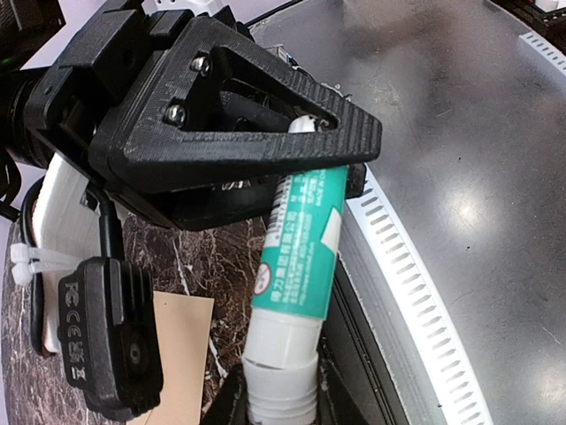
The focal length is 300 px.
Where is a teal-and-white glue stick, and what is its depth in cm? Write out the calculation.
Pixel: (295, 274)
Edge pixels: (254, 289), (329, 299)
Apparent size = sqrt((329 - 254)**2 + (299 - 289)**2) = 76 px
True size ~ 2.2 cm
Distance = focal length * true size / apparent size = 300 * 2.2 / 76 = 8.7 cm
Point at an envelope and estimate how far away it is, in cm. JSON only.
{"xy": [183, 316], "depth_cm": 31.5}
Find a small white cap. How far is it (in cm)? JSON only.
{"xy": [281, 341], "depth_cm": 7.6}
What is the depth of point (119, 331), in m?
0.08
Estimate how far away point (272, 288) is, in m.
0.08
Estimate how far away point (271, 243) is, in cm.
8.9
